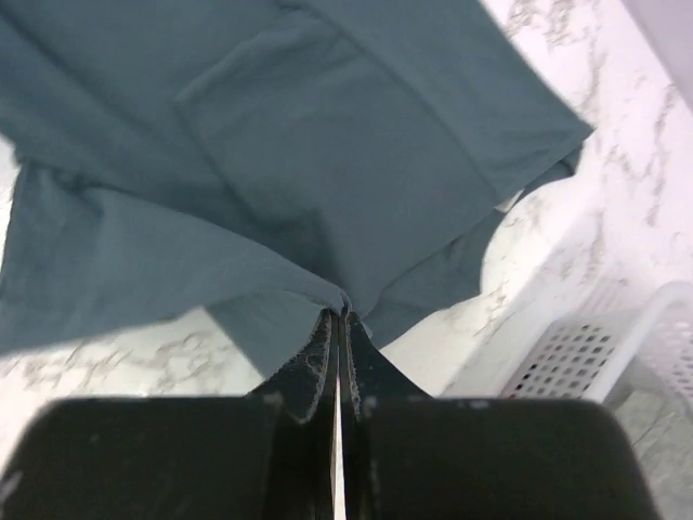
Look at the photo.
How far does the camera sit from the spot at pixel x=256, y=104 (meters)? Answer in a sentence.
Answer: Measured from the camera, the spot at pixel x=256, y=104 is 0.291 meters away.
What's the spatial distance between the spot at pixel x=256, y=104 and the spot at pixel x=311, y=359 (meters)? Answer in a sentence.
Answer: distance from the spot at pixel x=256, y=104 to the spot at pixel x=311, y=359 is roughly 0.239 meters
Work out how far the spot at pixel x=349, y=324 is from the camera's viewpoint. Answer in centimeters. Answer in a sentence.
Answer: Relative to the camera, the spot at pixel x=349, y=324 sits at a depth of 12.6 centimeters.
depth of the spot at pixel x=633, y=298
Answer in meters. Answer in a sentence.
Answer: In camera coordinates, the spot at pixel x=633, y=298 has a depth of 0.413 meters.
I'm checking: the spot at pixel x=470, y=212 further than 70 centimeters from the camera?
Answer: no
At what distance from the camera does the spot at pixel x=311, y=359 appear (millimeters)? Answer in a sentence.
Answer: The spot at pixel x=311, y=359 is at a depth of 98 millimeters.
